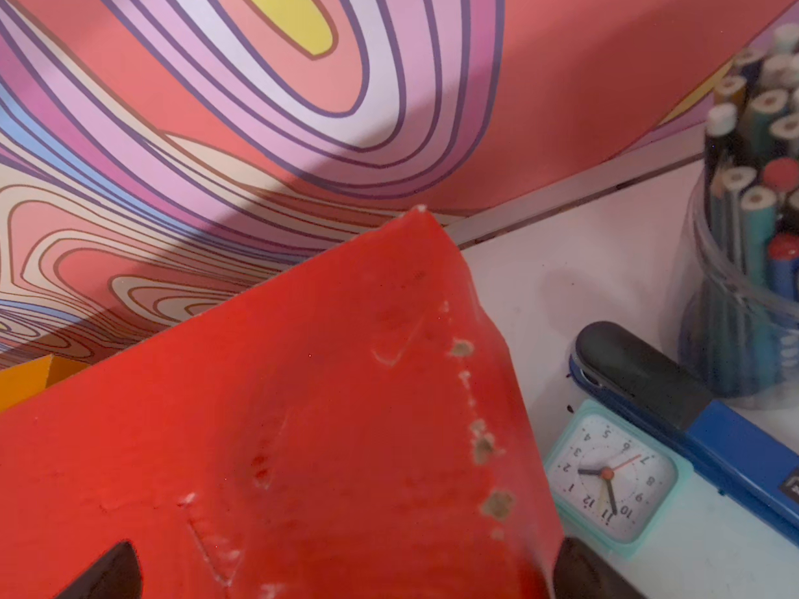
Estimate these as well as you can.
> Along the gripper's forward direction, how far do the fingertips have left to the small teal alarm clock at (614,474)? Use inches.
4.8 inches
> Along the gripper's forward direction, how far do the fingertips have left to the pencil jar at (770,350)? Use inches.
3.3 inches
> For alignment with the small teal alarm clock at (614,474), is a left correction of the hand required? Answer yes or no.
no
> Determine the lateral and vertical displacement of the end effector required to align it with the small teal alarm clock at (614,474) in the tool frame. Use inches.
right: 5.8 inches and down: 3.7 inches
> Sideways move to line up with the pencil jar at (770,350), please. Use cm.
right: 16.1 centimetres
